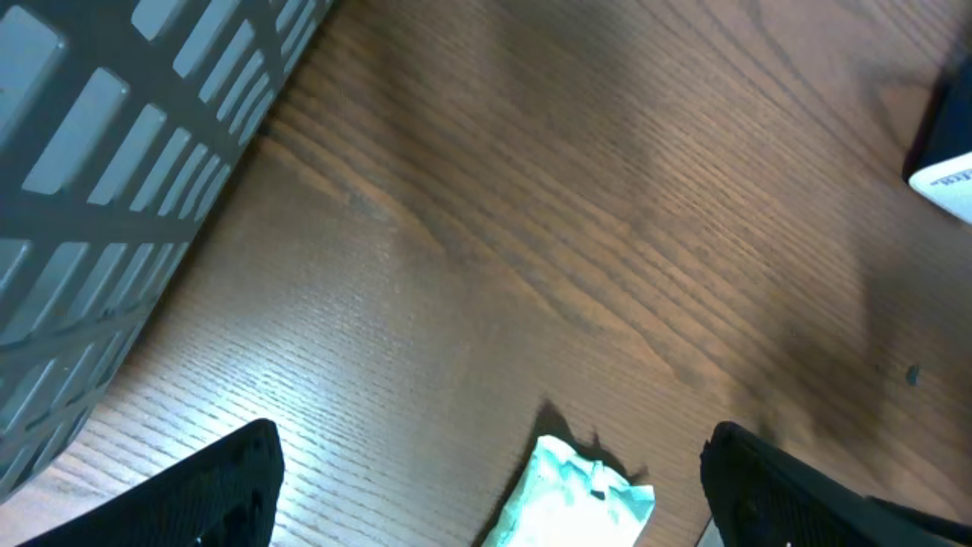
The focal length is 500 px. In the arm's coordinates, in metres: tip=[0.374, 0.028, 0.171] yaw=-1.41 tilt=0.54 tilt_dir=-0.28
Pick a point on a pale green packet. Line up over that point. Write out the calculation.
Pale green packet: pixel (574, 506)
Spot straight below the gripper: (406, 343)
Gap right in the image ≈ 0.089 m
Gap up in the image ≈ -0.087 m
Image right, in the arm's axes = (cos(yaw), sin(yaw)) = (cos(-1.41), sin(-1.41)) = (0.160, -0.987)
Image up, in the arm's axes = (-sin(yaw), cos(yaw)) = (0.987, 0.160)
Move = gap right × image right + gap up × image up = 0.089 × (0.160, -0.987) + (-0.087) × (0.987, 0.160) = (-0.072, -0.102) m
Goal = tip + move = (0.374, 0.028) + (-0.072, -0.102) = (0.302, -0.074) m
Length of the move = √((-0.072)² + (-0.102)²) = 0.125 m
Already lined up (within 0.02 m)? 0.125 ≥ 0.02, so no
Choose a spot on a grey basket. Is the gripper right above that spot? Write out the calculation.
Grey basket: pixel (143, 81)
Spot straight below the gripper: (406, 343)
Gap right in the image ≈ -0.070 m
Gap up in the image ≈ 0.076 m
Image right, in the arm's axes = (cos(yaw), sin(yaw)) = (cos(-1.41), sin(-1.41)) = (0.160, -0.987)
Image up, in the arm's axes = (-sin(yaw), cos(yaw)) = (0.987, 0.160)
Move = gap right × image right + gap up × image up = -0.070 × (0.160, -0.987) + 0.076 × (0.987, 0.160) = (0.064, 0.081) m
Goal = tip + move = (0.374, 0.028) + (0.064, 0.081) = (0.438, 0.109) m
Length of the move = √(0.064² + 0.081²) = 0.103 m
Lined up (within 0.02 m)? 0.103 ≥ 0.02, so no
